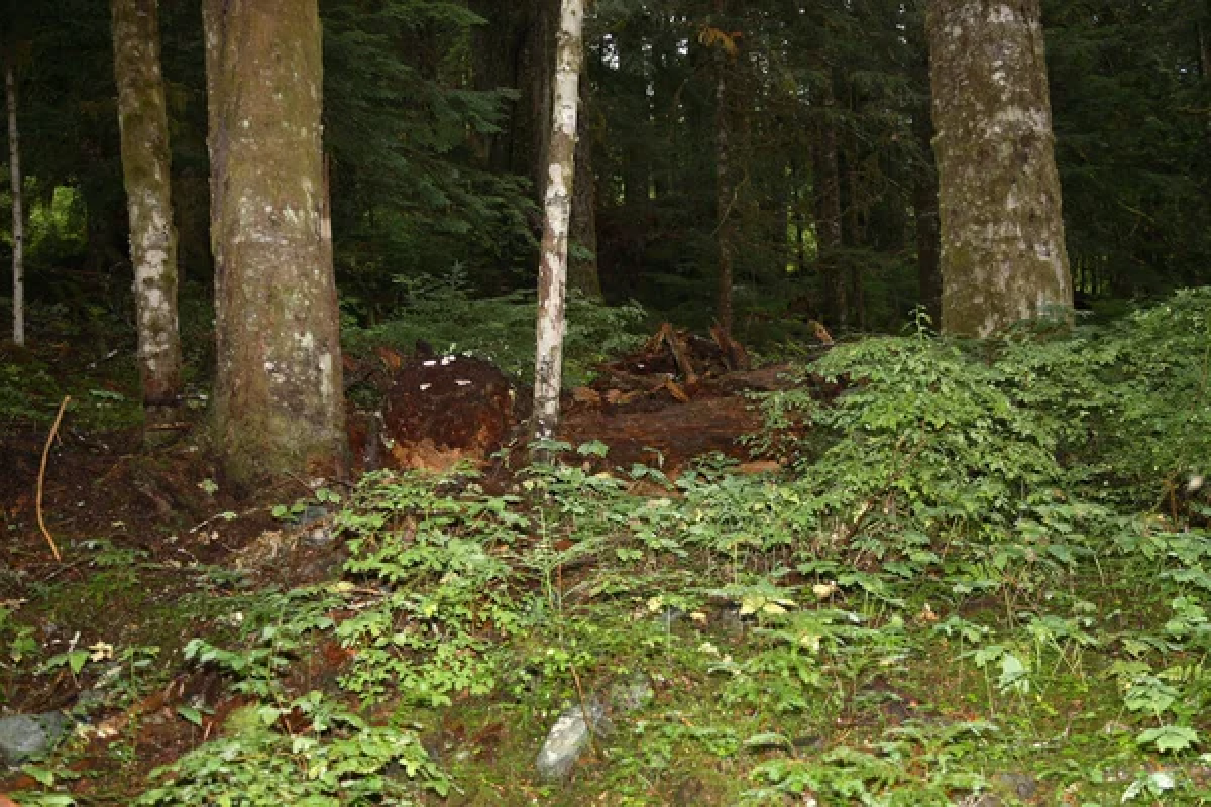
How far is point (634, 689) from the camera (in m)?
3.803
